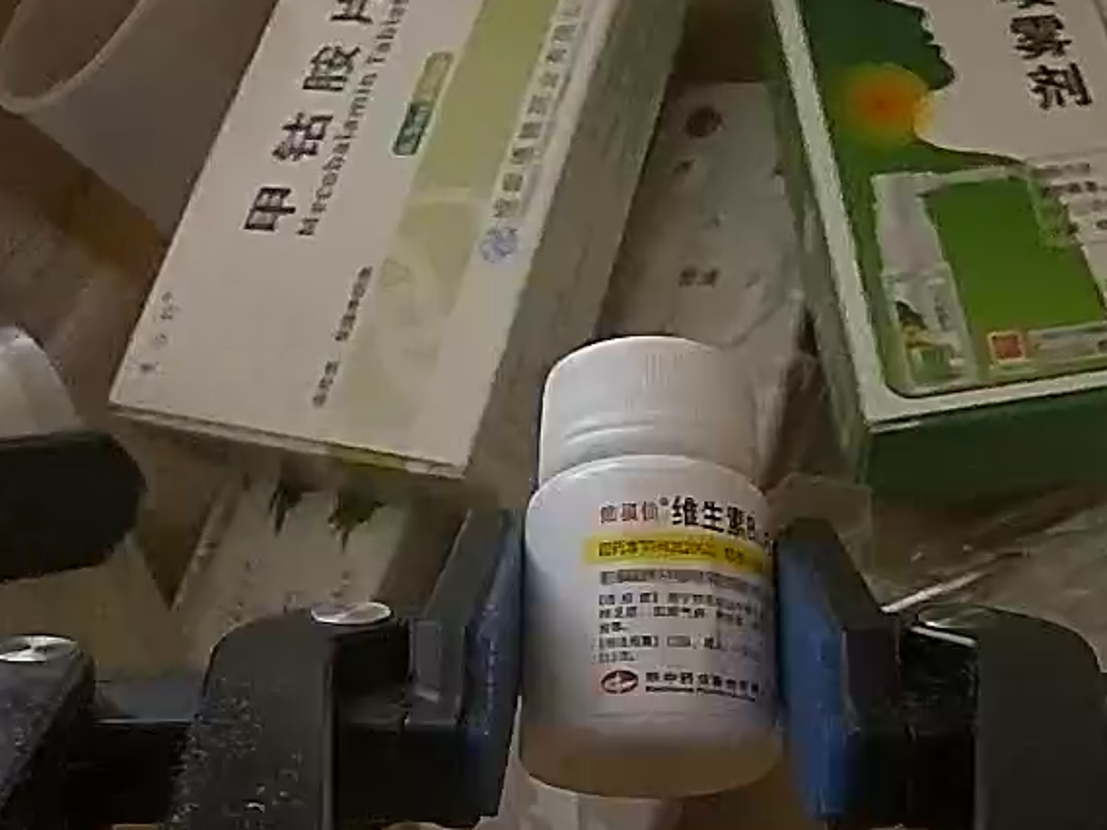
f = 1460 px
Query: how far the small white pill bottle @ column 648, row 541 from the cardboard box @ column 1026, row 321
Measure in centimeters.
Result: Approx. 8.7 cm
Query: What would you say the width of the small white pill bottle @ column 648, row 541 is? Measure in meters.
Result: Approx. 0.022 m
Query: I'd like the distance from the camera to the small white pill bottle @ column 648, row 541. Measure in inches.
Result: Approx. 5.0 in
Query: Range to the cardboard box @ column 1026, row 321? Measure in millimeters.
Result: Approx. 195 mm
